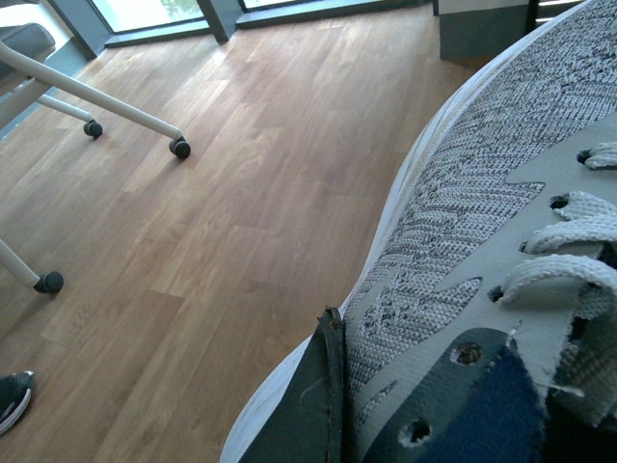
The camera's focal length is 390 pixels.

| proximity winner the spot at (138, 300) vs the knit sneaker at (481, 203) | knit sneaker at (481, 203) |
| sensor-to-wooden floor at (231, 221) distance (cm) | 88.5 |
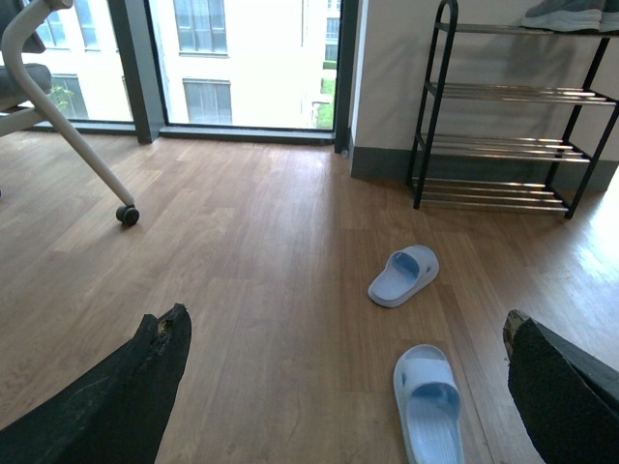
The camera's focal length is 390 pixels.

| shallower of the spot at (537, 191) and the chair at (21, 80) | chair at (21, 80) |
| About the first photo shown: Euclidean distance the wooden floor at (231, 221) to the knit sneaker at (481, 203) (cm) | 82.3 |
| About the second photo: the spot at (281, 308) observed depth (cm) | 81.3 |
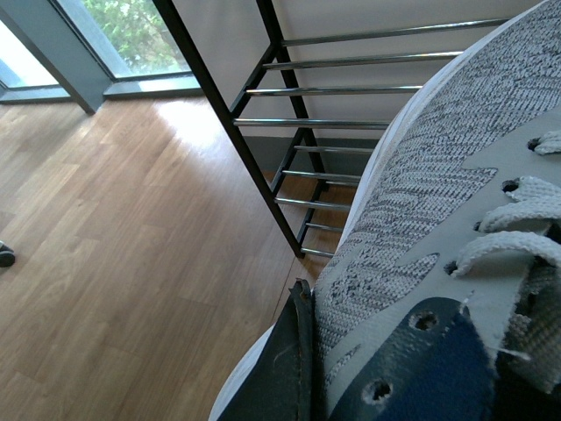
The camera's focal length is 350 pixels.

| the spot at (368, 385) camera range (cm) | 6.3 |
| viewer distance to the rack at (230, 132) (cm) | 48.0 |
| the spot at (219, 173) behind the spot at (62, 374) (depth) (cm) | 24.6 |
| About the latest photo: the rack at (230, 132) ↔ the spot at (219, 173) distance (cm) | 51.4 |
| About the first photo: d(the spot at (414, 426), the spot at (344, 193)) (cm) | 76.6 |
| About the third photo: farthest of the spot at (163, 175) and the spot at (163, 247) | spot at (163, 175) |
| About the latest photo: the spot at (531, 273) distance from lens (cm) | 6.6 |
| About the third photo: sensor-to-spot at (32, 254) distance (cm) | 102.5 |
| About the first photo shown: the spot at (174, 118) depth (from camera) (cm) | 130.7 |
